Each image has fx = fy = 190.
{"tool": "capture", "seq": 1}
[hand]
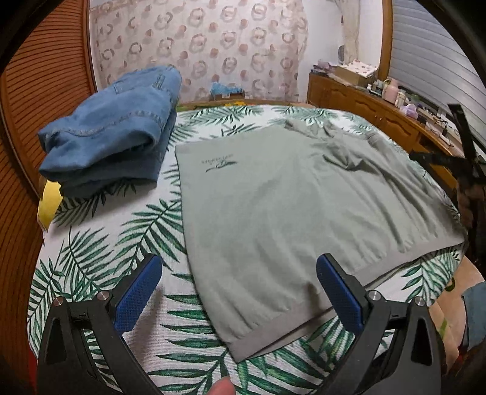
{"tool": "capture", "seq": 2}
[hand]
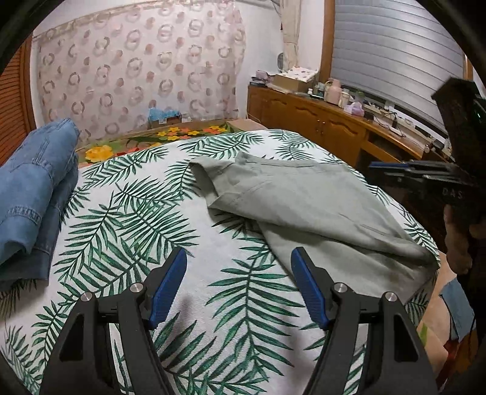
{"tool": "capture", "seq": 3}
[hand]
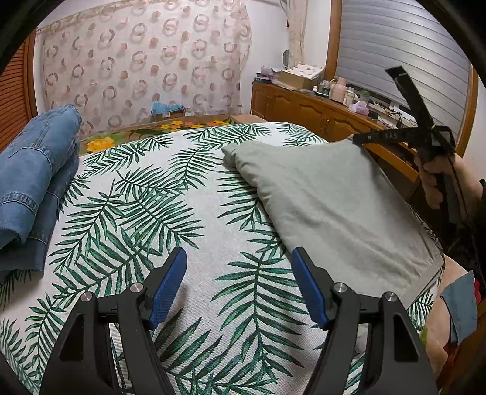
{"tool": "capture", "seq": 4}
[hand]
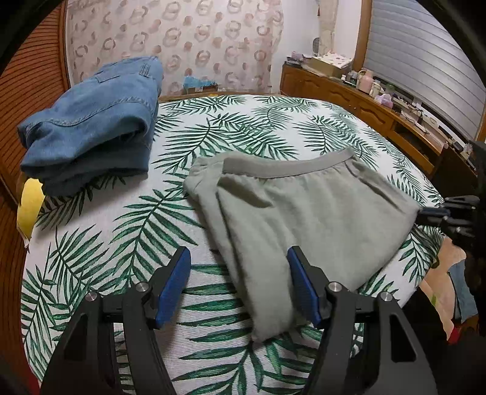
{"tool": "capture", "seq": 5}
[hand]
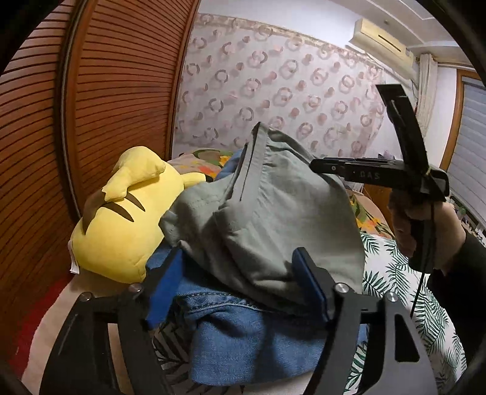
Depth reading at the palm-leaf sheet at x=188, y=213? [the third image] 188 millimeters.
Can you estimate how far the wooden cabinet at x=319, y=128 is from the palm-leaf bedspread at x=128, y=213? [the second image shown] 1548 millimeters.
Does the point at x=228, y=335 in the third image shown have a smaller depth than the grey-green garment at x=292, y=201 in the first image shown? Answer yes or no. Yes.
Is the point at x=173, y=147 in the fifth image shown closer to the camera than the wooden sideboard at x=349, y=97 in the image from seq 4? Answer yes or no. No.
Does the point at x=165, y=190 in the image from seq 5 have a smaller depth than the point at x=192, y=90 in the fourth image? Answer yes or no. Yes.
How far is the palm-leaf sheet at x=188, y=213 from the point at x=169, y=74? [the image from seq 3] 1926 millimeters.
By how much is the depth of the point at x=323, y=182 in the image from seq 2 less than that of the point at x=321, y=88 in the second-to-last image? 1165 millimeters.
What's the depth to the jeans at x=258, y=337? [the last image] 85 millimeters.
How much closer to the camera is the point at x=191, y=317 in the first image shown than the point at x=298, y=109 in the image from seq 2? 1365 millimeters.
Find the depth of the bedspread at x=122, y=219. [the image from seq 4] 142 millimeters.
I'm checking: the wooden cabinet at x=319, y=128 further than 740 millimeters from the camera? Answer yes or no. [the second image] Yes.
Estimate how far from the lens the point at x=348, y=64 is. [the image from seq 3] 1185 millimeters.
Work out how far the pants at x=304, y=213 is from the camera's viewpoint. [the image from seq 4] 140 millimeters.
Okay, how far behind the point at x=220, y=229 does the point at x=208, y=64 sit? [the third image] 1369 millimeters.
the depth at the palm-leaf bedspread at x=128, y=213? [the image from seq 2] 202 millimeters.
